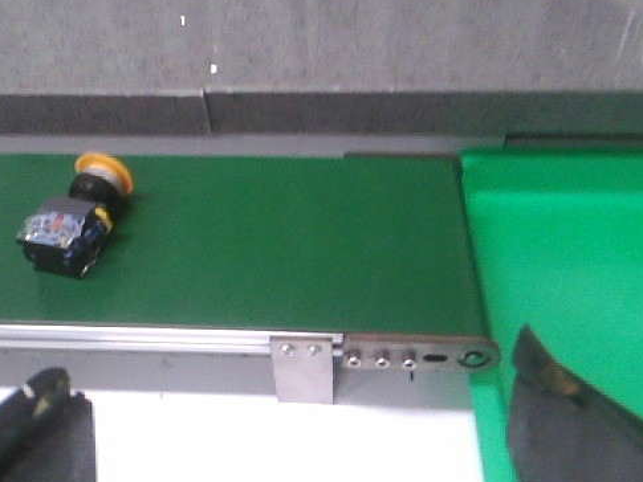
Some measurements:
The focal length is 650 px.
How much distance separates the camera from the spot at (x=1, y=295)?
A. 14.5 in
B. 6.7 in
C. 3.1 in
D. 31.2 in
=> A
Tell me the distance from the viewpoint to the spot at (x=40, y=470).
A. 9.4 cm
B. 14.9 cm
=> A
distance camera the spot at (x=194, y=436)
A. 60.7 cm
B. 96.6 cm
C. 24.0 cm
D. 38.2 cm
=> D
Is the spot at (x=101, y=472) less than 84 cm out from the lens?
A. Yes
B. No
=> A
